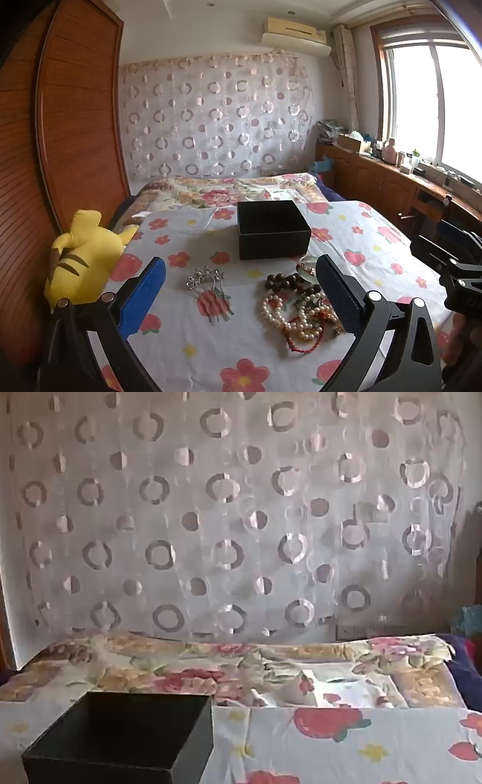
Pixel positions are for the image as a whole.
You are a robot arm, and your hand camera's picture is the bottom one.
i need the depth for the spot at [10, 641]
~229 cm
Estimate the camera's range to the spot at [347, 473].
~209 cm
Next, the distance between the spot at [374, 586] and the spot at [67, 414].
~175 cm
i need the depth for the spot at [236, 535]
~217 cm
